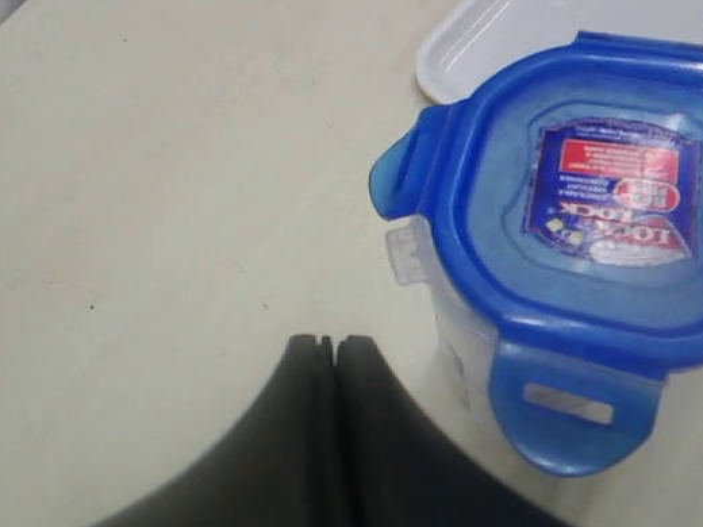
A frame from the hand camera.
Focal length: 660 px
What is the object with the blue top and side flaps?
A plastic food storage box
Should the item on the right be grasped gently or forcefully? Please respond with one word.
Gently
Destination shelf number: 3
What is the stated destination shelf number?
The destination shelf number is 3.
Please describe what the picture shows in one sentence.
The picture shows a clear plastic container with a blue lid on a pale surface, with part of a white rimmed object behind it and dark gripper fingers at the bottom.
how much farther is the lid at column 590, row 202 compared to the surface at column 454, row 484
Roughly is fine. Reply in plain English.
Estimated 81 millimetres.
